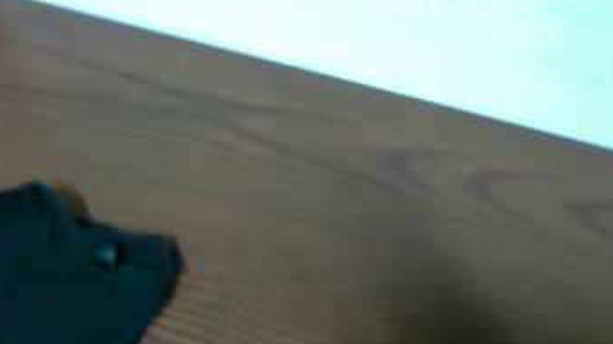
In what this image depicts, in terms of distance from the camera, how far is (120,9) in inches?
27.95

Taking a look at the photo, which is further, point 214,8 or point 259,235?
point 214,8

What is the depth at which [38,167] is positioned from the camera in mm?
572

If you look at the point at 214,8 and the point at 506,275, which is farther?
the point at 214,8

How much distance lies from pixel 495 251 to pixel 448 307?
0.256 feet

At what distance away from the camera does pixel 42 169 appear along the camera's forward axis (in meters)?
0.570

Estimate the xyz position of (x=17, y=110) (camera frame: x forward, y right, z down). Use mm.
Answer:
(618, -281, -59)

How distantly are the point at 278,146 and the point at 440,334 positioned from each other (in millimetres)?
249

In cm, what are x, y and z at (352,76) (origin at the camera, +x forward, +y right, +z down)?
(66.6, 5.4, -10.7)

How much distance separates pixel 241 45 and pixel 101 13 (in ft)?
0.562

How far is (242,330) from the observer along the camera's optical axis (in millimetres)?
466

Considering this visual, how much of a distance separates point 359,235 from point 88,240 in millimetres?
224

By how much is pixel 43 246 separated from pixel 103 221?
0.069 meters

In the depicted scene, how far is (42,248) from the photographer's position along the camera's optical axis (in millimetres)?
470

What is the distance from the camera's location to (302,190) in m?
0.561

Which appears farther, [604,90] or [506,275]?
[604,90]

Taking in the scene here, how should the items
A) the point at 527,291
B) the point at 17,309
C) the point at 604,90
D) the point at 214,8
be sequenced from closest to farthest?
the point at 17,309 → the point at 527,291 → the point at 604,90 → the point at 214,8

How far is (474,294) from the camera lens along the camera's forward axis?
1.607 feet

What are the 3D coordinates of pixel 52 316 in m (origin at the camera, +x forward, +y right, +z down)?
(0.441, -0.182, 0.106)

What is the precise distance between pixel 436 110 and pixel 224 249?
0.283 m

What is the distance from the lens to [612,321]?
47.4cm

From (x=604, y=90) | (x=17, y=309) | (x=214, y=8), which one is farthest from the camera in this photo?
(x=214, y=8)

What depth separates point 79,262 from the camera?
0.467 metres
